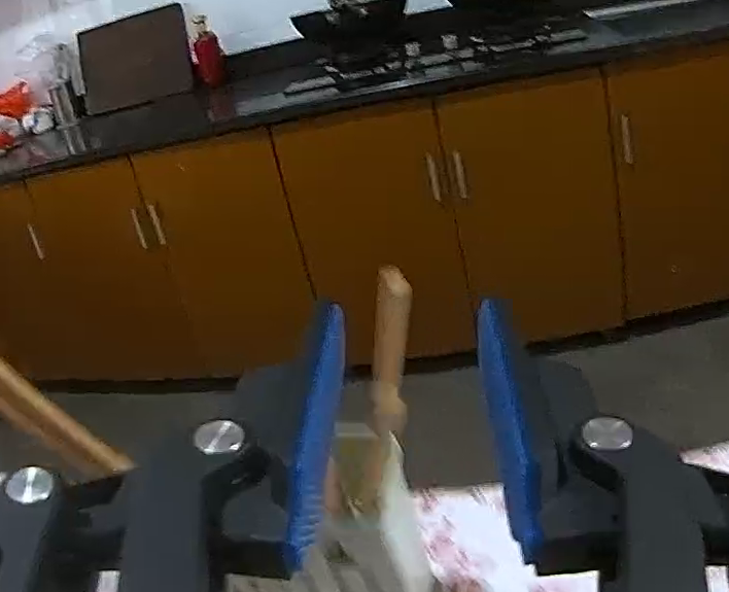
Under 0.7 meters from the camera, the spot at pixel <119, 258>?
No.
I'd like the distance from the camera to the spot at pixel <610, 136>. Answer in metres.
1.28
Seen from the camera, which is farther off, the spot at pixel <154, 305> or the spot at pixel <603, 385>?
spot at pixel <154, 305>
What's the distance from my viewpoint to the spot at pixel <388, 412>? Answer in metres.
0.23
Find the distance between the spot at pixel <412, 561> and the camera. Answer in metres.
0.33
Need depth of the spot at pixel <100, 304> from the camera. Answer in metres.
1.70
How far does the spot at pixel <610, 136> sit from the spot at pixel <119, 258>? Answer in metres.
1.26
